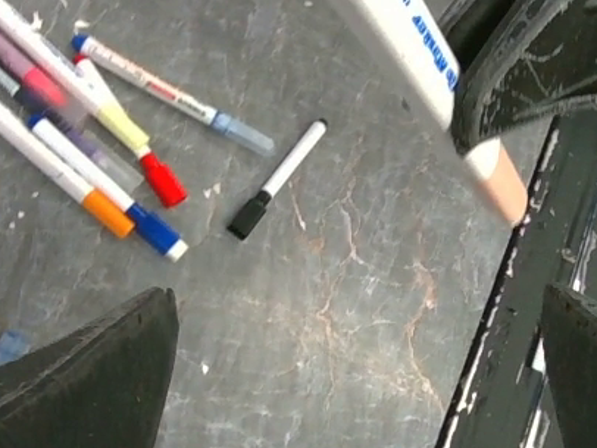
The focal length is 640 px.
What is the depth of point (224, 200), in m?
0.398
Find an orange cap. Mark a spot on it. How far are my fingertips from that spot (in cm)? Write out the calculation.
Where the fingertips would meet: at (355, 301), depth: about 14.9 cm
Orange cap: at (96, 201), depth: about 35.4 cm
Forward = object depth - fingertip depth = 35.4 - 14.9 = 20.5 cm
Right of the fingertips: about -14.8 cm
Down from the fingertips: about -3.0 cm
Straight-line distance = sqrt(forward^2 + right^2 + down^2) = sqrt(20.5^2 + (-14.8)^2 + (-3.0)^2) = 25.5 cm
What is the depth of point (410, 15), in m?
0.103
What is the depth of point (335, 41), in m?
0.467
